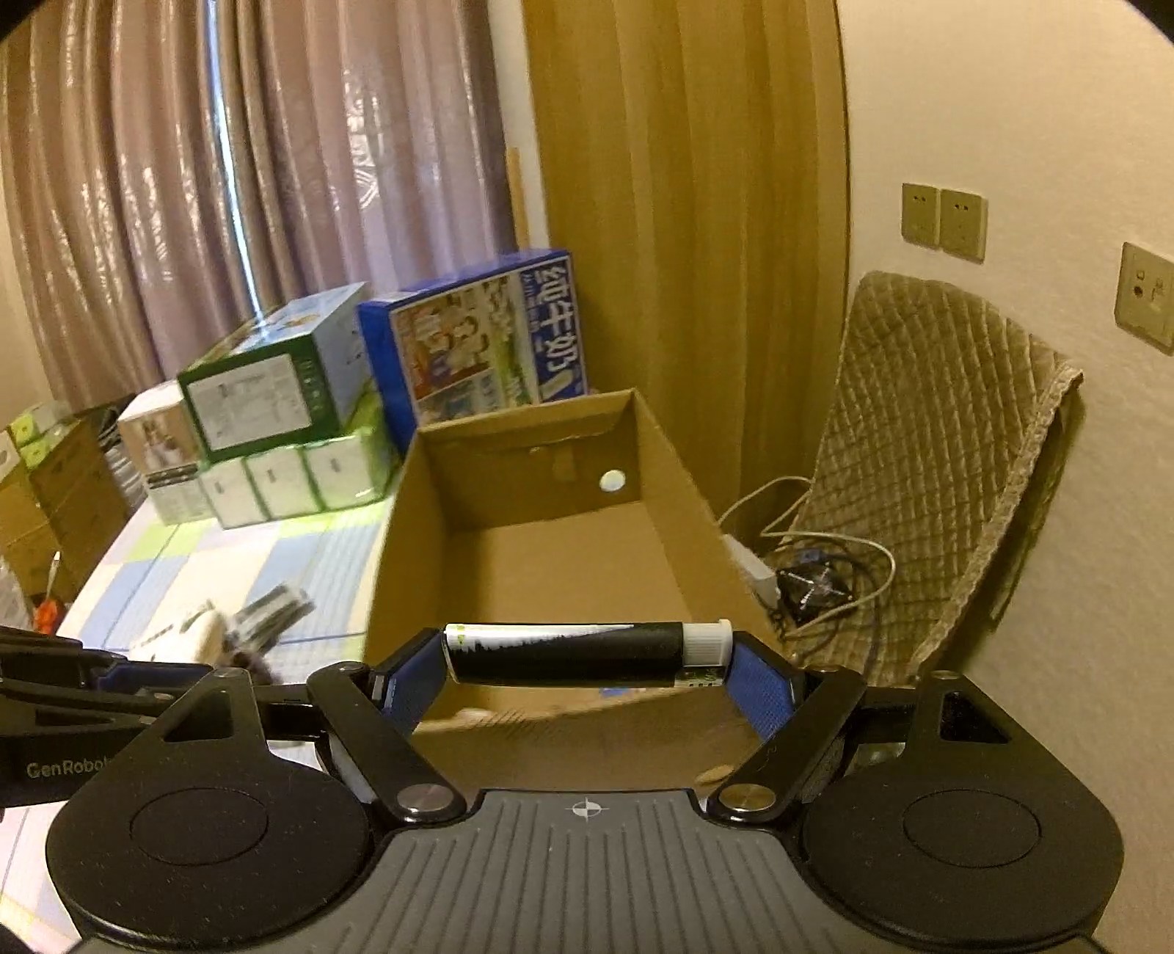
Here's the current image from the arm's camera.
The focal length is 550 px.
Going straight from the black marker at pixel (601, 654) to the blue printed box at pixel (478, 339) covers 0.58 metres.
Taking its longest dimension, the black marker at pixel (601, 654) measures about 0.07 metres.
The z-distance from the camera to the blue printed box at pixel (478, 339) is 0.64 metres.
